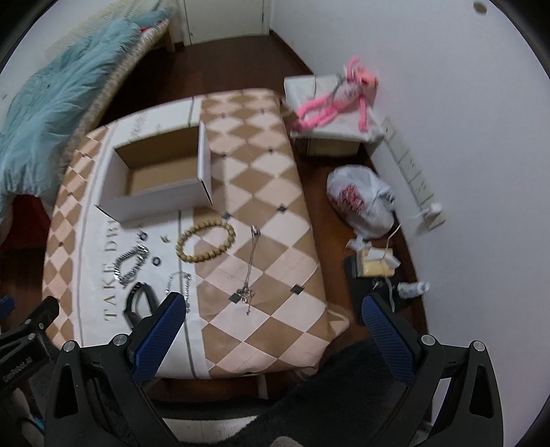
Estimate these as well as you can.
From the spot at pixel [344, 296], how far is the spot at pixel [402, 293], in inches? It's about 9.0 in.
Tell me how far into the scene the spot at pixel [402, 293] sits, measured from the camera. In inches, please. Approximately 26.0 in.
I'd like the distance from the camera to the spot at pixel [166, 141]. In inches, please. 12.0 in from the camera.
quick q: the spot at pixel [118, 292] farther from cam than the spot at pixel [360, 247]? no
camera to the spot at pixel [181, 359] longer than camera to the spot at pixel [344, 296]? no
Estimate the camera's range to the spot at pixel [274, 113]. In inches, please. Close to 15.7 in.
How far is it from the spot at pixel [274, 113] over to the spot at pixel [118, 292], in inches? About 17.6 in apart.
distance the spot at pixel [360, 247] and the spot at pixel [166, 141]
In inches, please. I'd say 27.5 in.
